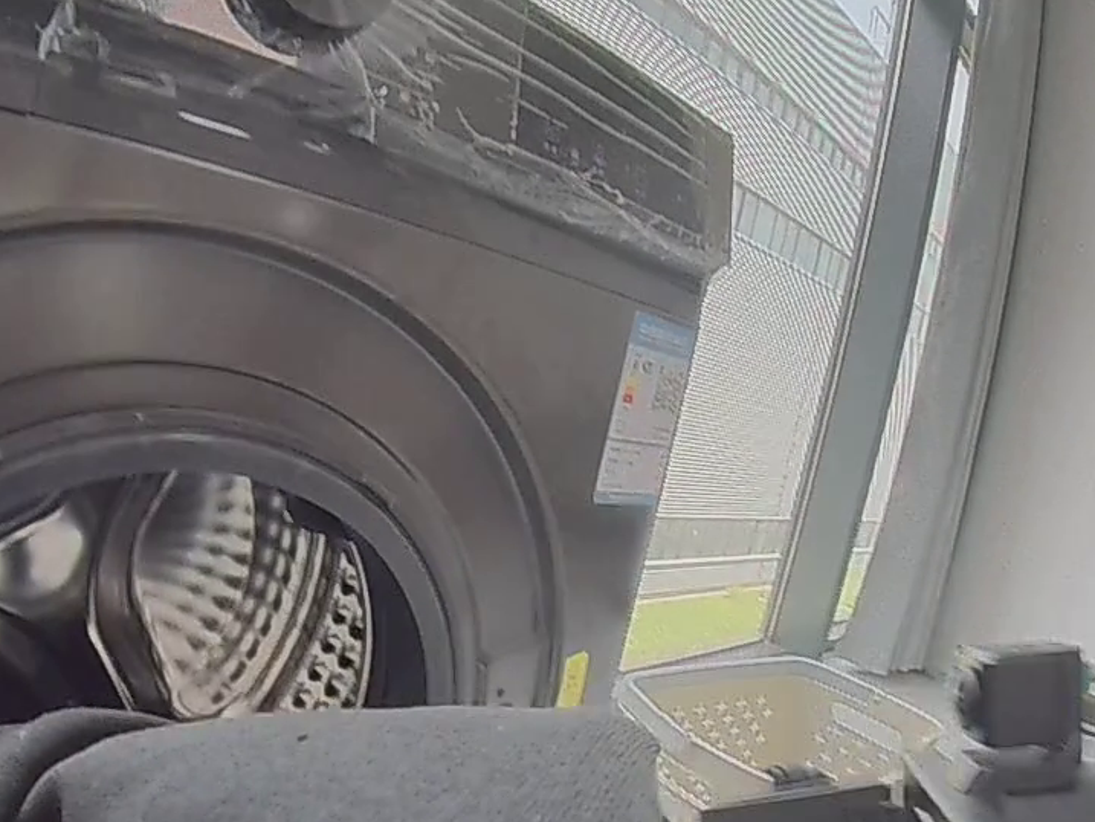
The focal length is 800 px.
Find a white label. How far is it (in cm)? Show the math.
Pixel: (648, 404)
Opposite edges: (623, 503), (669, 321)
Apparent span = sqrt((669 - 623)**2 + (503 - 321)**2) = 188 px
Physical span ~ 11.0 cm
Distance = focal length * physical span / apparent span = 800 * 11.0 / 188 = 46.8 cm
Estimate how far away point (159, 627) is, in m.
0.578
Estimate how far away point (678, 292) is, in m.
0.457
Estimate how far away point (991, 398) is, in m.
2.206
